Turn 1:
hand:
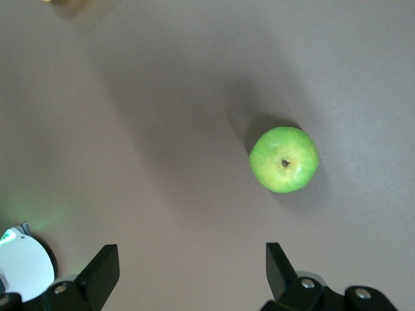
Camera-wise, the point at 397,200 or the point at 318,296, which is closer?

point at 318,296

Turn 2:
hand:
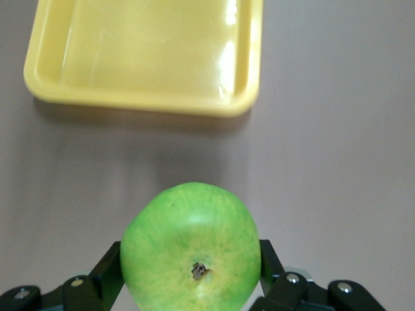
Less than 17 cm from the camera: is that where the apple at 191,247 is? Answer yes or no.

Yes

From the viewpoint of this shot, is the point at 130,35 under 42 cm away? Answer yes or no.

Yes

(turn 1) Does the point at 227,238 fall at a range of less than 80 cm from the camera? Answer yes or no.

Yes

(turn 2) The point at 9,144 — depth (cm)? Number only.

28.6

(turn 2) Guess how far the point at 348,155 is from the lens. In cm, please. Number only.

28.5

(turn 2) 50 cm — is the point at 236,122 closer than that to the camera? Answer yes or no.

Yes

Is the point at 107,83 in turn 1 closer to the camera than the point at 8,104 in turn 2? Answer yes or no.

No

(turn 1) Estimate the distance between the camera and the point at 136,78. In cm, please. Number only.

39.1

